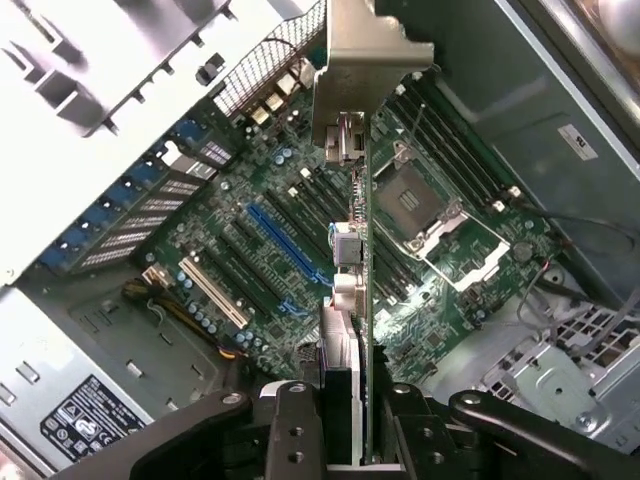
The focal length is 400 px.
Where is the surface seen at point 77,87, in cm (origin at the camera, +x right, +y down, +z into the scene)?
(-22.5, -14.7, 36.3)

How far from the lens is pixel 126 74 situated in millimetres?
378

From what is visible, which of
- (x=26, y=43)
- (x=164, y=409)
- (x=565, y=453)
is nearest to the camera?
(x=565, y=453)

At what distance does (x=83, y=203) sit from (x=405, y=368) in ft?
1.043

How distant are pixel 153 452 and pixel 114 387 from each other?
194 mm

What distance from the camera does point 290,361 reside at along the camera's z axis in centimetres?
39.2

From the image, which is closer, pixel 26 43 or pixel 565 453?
pixel 565 453

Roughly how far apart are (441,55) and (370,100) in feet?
0.883

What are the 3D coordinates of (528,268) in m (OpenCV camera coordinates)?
(0.211, 0.024, 0.393)

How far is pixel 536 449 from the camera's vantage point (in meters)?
0.083

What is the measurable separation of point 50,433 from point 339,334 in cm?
22.2

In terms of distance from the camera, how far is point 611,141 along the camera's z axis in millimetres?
236

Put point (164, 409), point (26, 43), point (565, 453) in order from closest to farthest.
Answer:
point (565, 453) < point (164, 409) < point (26, 43)

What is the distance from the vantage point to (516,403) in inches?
14.46

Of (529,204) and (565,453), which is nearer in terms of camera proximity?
(565,453)

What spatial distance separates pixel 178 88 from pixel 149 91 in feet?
0.636

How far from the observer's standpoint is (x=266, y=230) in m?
0.373

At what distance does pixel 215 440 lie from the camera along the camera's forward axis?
0.092 meters

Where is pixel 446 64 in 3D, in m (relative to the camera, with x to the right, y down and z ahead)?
(0.111, -0.157, 0.340)

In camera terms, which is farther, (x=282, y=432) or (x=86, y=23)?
(x=86, y=23)

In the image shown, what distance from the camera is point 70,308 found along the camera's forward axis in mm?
259

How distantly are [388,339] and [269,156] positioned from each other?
0.214m

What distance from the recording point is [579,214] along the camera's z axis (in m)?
0.339
